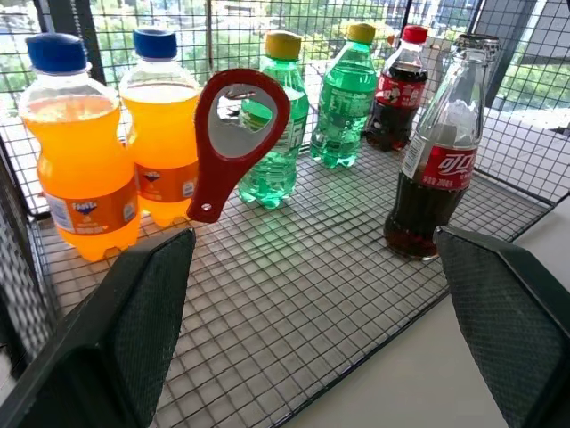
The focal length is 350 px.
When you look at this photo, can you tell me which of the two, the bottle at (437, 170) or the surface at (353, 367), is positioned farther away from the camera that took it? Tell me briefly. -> The bottle at (437, 170) is the more distant one.
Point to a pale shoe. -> I can't see the pale shoe here.
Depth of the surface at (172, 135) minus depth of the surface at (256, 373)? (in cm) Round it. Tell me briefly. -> 5 cm farther.
